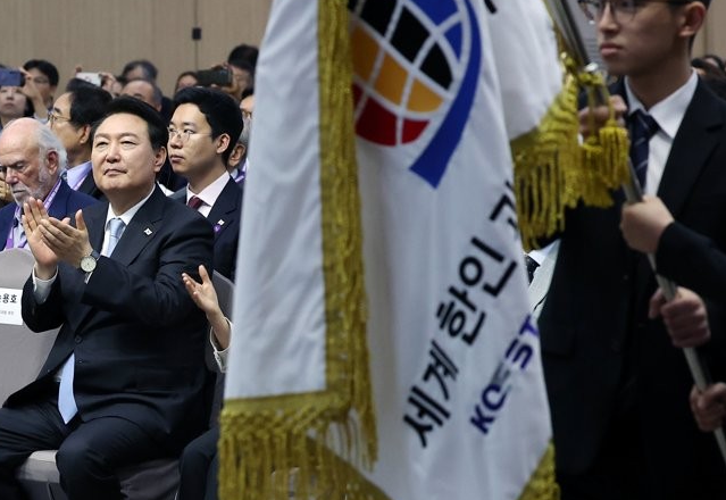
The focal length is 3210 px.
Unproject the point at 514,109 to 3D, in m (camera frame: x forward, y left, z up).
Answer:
(5.04, -0.24, 0.22)

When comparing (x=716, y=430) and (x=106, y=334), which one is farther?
(x=106, y=334)

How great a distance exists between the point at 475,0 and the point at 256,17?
2527cm

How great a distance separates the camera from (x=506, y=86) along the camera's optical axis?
5016mm

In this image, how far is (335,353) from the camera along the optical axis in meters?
4.55

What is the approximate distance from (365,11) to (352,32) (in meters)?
0.04

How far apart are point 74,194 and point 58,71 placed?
52.3 ft

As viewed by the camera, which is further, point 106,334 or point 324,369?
point 106,334

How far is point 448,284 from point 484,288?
5cm

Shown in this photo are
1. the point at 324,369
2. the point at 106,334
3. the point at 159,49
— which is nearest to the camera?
the point at 324,369

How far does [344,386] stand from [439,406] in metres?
0.27

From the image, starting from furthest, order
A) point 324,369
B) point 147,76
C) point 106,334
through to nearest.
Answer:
1. point 147,76
2. point 106,334
3. point 324,369

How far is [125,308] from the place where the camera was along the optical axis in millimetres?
9447

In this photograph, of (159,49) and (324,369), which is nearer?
(324,369)

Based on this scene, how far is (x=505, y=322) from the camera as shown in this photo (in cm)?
477

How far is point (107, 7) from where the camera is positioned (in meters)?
28.1

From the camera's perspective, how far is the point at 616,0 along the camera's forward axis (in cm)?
517

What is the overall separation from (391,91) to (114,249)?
5.34 m

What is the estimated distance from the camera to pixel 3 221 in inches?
498

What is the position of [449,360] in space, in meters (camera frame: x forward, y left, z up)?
(4.76, -0.13, -0.16)

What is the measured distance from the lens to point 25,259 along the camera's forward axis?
10648 mm

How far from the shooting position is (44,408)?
10.3m

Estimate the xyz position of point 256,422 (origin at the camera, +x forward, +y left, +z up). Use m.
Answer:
(4.57, 0.15, -0.25)
